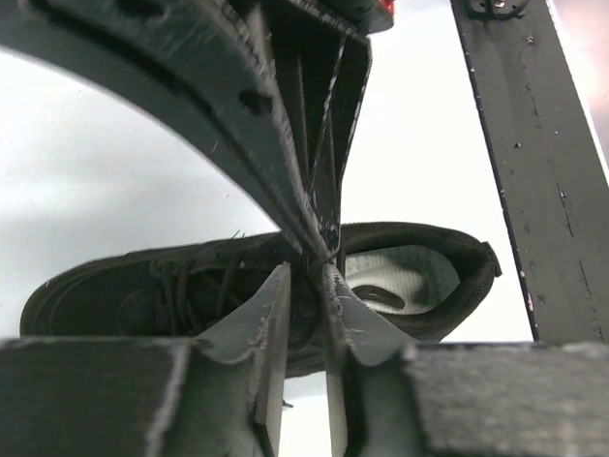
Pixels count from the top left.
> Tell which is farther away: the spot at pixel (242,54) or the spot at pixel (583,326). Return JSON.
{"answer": "spot at pixel (583,326)"}
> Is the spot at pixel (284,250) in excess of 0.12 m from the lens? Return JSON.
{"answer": true}
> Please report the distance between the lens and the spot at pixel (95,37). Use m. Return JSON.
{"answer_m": 0.075}
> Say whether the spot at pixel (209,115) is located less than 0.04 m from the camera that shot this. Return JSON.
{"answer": false}
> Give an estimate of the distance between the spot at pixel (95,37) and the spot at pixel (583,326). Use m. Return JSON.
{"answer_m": 0.398}
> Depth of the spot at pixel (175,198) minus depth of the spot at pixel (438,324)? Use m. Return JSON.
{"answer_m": 0.093}
